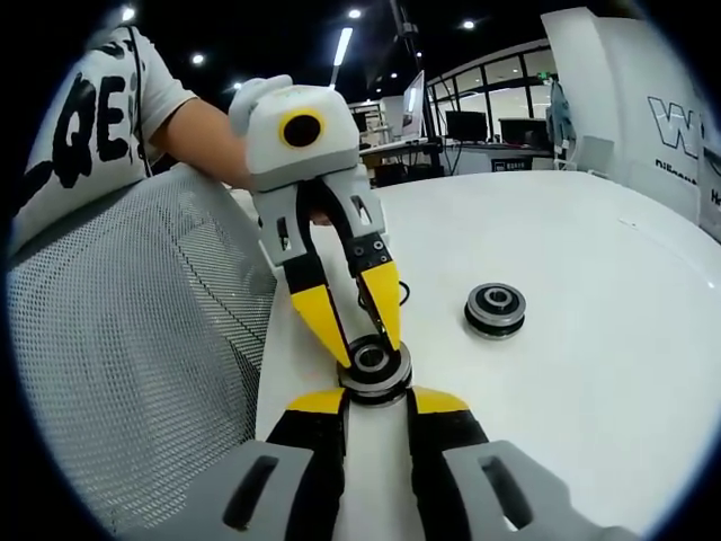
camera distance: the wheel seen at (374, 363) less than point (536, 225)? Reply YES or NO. YES
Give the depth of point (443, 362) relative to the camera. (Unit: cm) 13.3 cm
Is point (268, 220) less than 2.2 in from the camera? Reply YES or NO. NO
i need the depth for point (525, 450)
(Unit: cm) 7.2 cm
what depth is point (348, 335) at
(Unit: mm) 169 mm
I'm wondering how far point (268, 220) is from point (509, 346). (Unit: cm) 17.2 cm
